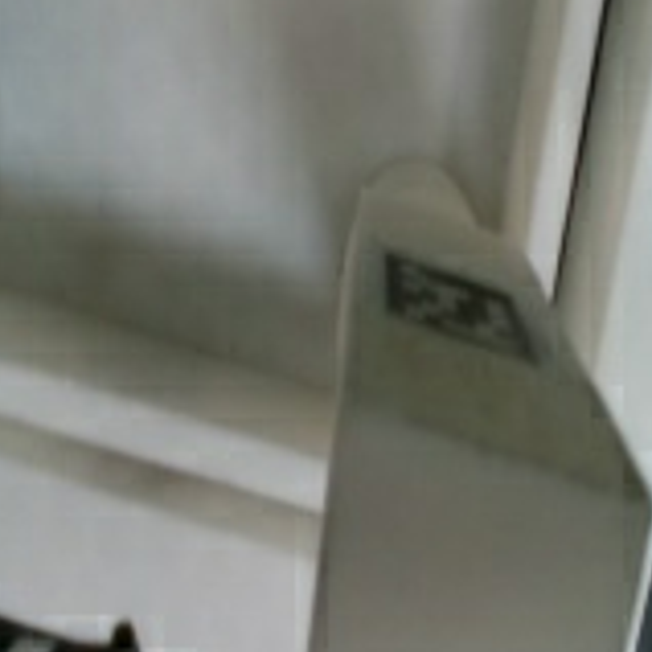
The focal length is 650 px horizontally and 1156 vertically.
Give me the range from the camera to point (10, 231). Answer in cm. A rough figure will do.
About 16 cm.
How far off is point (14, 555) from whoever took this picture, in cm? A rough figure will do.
That's 14 cm.
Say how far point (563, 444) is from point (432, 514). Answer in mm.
About 15 mm, straight-line.
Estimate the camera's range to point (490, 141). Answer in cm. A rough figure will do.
It's about 15 cm away.
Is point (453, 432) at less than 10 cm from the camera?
yes
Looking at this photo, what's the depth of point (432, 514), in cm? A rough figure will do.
Maybe 6 cm.
